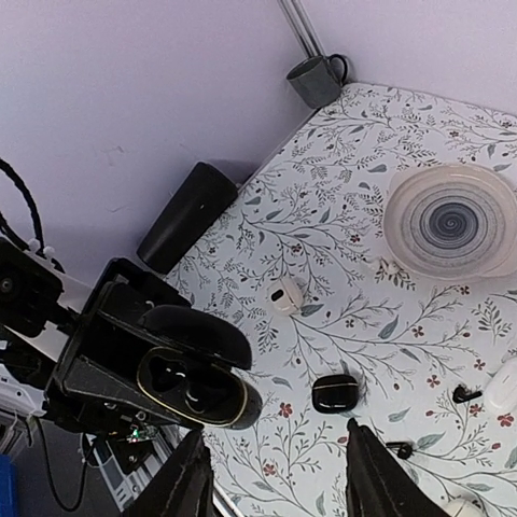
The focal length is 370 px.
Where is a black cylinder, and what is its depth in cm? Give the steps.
Pixel: (208, 193)
Endpoints: (145, 263), (222, 173)
Apparent size = √((222 - 145)² + (263 - 173)²) = 118 px
True size ≈ 21.4 cm
Depth = focal length × true size / apparent size = 370 × 21.4 / 118 = 67.1 cm
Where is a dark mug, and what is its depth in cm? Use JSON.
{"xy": [316, 81], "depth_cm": 67.6}
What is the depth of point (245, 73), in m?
0.661
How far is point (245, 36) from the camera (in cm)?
62.1
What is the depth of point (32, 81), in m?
0.433
